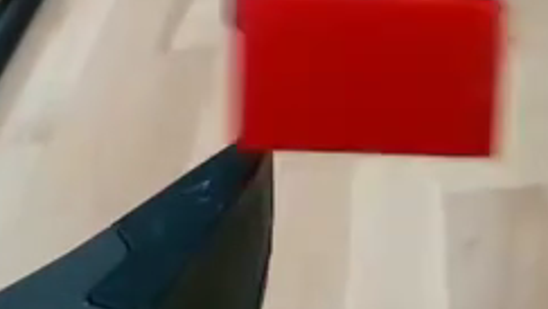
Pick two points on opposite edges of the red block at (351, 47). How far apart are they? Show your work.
Actual span: about 3.5 cm
Opposite edges: (238, 44), (500, 51)
Span in pixels = sqrt((500 - 238)^2 + (51 - 44)^2) = 262 px
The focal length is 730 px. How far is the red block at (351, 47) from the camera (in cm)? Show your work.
Distance from the camera = focal length * actual span / span in pixels = 730 * 3.5 / 262 = 9.8 cm
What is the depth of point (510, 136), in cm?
36.7
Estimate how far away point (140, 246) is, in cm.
7.1
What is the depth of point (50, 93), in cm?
47.3
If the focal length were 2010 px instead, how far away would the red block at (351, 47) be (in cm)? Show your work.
Distance from the camera = focal length * actual span / span in pixels = 2010 * 3.5 / 262 = 26.9 cm
